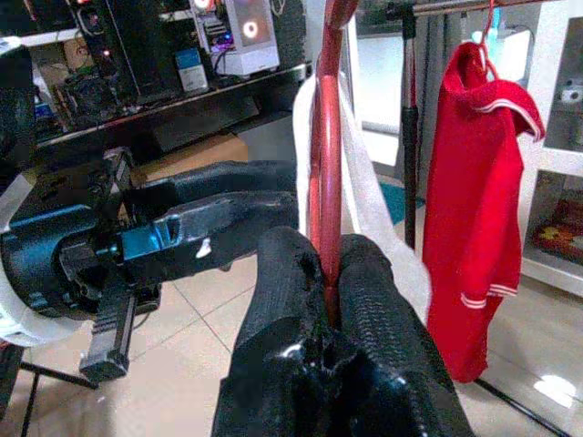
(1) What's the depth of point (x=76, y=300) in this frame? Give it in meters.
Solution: About 0.136 m
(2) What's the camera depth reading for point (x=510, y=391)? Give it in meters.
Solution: About 0.866 m
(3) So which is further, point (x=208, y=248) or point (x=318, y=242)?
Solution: Point (x=208, y=248)
